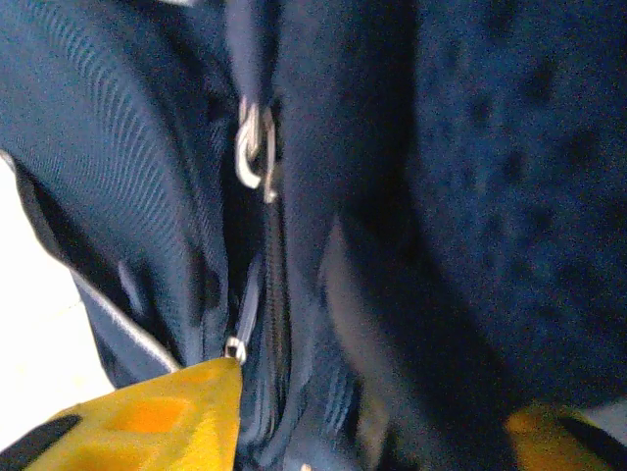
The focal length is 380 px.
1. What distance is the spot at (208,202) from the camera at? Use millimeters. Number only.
136
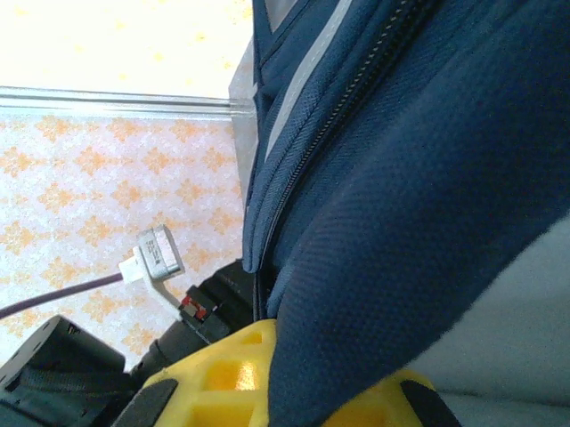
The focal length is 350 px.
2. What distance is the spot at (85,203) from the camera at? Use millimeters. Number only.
670
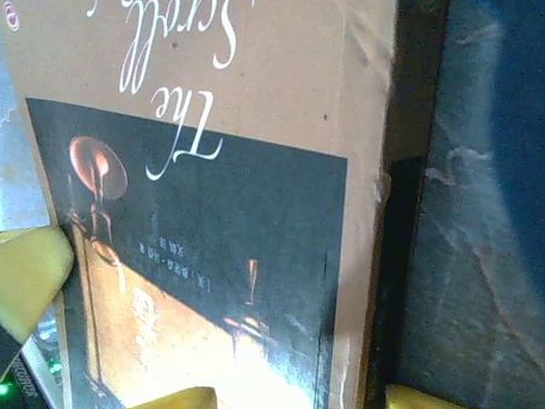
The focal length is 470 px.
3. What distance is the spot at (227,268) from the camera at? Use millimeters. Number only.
108
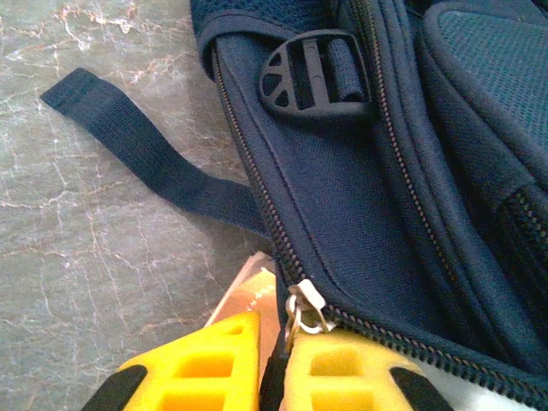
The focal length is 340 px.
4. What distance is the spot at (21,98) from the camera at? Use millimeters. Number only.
169
